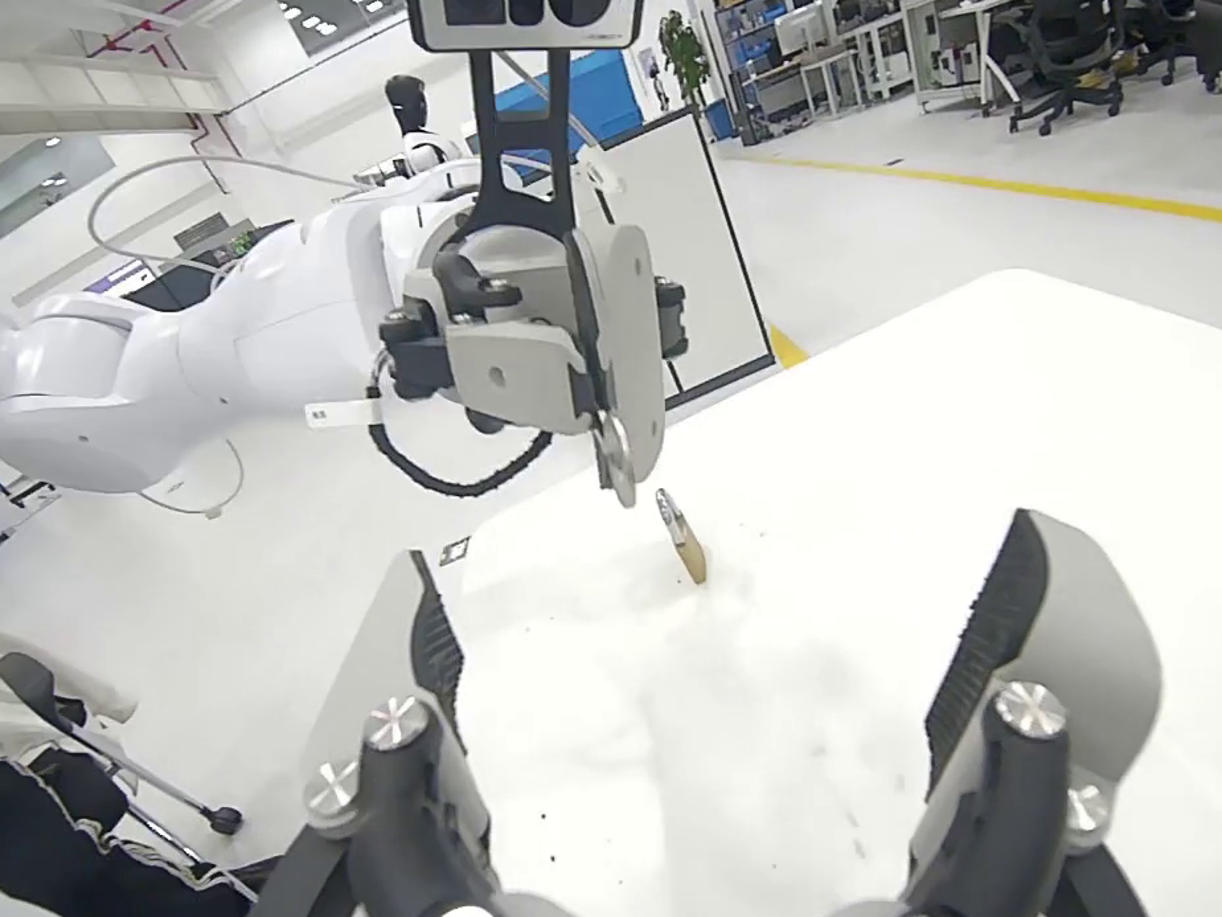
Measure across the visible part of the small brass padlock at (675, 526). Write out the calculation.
True size ≈ 7.0 cm
Edges: (655, 492), (706, 579)
Size in the image = √((706 − 655)² + (579 − 492)²) = 101 px
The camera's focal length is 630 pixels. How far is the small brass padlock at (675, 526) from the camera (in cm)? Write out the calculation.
Depth = focal length × true size ÷ size in the image = 630 × 7.0 ÷ 101 = 43.7 cm
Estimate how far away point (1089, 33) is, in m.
3.225
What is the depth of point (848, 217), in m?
3.527
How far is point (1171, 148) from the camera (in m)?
2.513
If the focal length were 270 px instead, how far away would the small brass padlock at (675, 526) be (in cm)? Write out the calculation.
Depth = focal length × true size ÷ size in the image = 270 × 7.0 ÷ 101 = 18.7 cm
